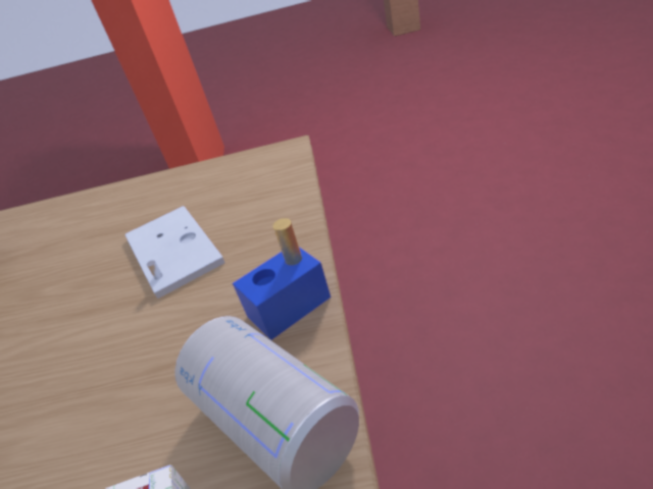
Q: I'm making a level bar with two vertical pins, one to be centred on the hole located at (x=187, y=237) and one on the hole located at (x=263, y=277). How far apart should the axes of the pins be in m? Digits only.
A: 0.16
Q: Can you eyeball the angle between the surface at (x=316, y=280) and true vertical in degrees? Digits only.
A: 0
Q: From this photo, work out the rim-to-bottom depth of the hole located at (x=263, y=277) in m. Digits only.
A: 0.01
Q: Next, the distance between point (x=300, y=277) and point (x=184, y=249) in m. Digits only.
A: 0.18
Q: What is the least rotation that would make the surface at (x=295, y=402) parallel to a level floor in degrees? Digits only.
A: 1
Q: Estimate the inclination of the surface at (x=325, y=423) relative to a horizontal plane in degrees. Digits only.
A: 90
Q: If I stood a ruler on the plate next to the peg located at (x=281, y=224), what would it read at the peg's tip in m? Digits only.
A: 0.04
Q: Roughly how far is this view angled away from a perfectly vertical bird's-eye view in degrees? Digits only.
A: 52
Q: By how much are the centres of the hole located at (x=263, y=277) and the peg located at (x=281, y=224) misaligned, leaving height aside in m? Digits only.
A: 0.03
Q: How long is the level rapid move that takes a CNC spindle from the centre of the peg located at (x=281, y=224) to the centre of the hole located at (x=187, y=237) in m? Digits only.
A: 0.17
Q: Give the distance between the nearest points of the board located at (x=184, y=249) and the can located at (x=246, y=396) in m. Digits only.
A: 0.13
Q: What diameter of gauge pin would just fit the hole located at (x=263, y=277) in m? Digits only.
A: 0.02
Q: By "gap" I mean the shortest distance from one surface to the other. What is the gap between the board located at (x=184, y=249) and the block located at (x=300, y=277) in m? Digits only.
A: 0.08
